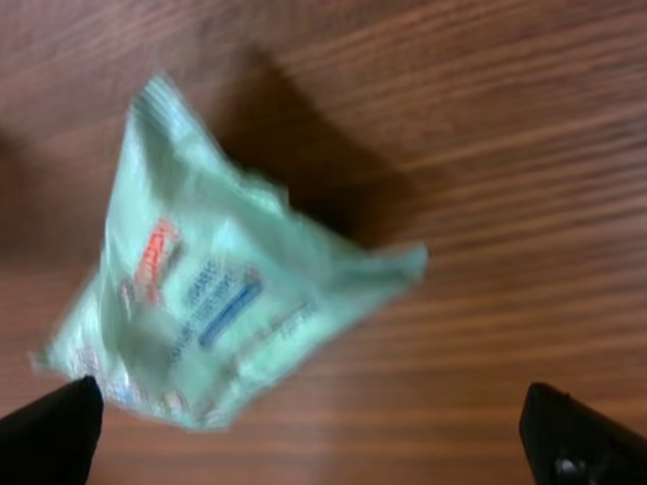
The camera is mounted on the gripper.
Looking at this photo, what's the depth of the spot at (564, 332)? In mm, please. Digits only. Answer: 142
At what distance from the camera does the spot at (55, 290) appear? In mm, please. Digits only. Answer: 182
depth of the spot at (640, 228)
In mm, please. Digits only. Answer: 118
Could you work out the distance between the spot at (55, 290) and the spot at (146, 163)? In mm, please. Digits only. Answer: 117
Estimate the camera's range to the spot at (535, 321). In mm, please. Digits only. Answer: 141
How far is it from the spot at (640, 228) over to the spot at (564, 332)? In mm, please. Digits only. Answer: 41
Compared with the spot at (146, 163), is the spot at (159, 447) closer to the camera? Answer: No.
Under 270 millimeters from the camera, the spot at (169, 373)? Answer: Yes.
